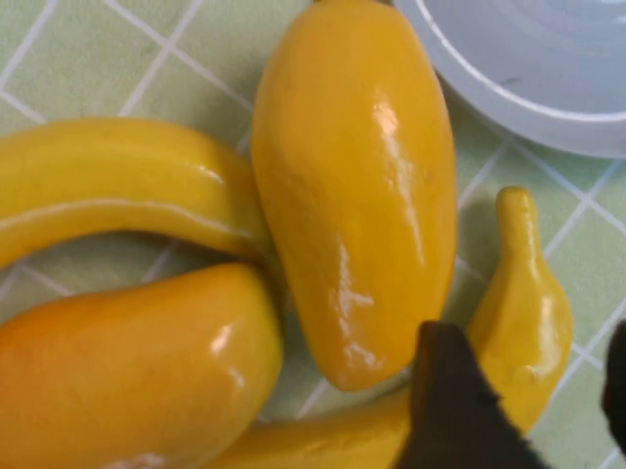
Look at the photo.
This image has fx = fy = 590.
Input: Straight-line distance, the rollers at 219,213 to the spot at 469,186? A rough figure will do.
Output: I don't see the rollers anywhere in the frame.
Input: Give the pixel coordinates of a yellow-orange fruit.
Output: 357,186
